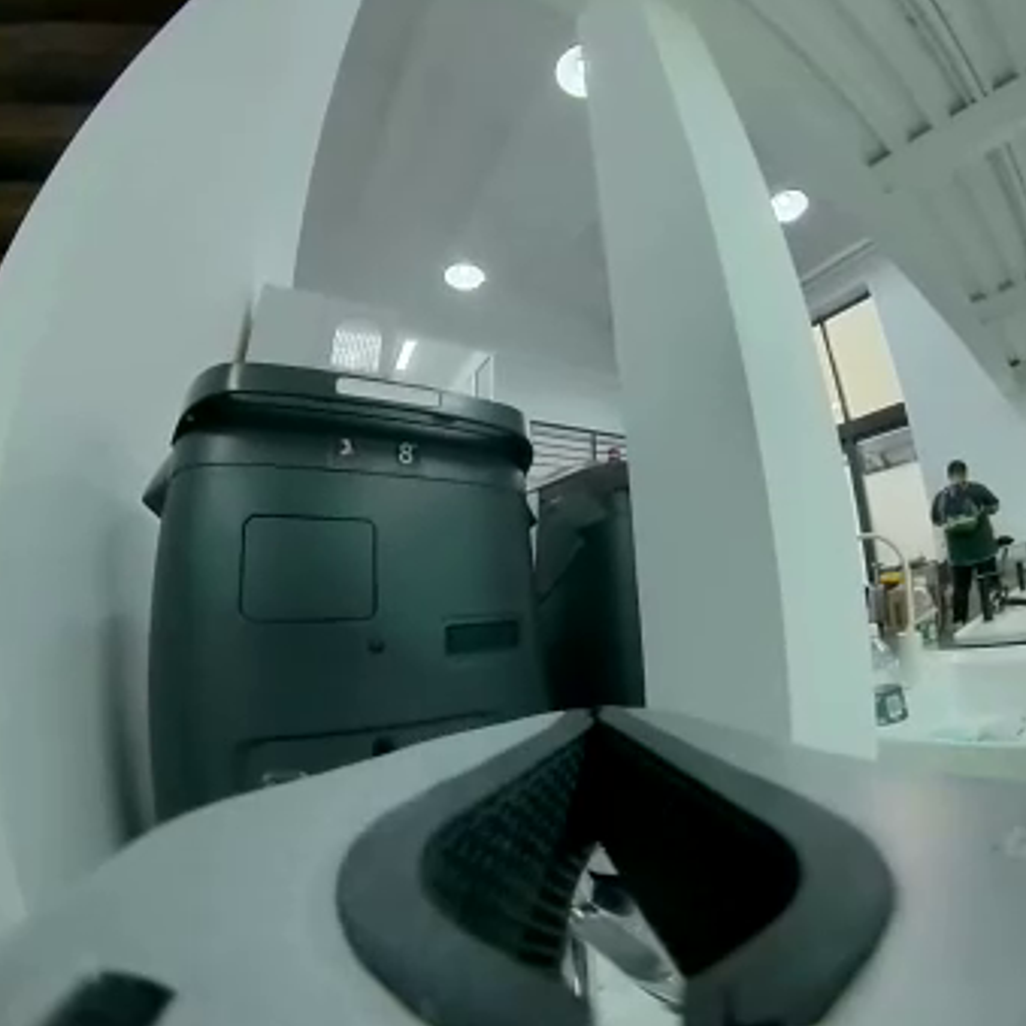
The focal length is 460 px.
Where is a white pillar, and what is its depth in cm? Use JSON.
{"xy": [706, 388], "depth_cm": 55.3}
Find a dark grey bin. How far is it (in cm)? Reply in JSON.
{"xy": [340, 603], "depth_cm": 48.6}
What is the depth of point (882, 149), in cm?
155.4
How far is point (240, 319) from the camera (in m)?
1.290
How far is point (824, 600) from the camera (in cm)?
48.5
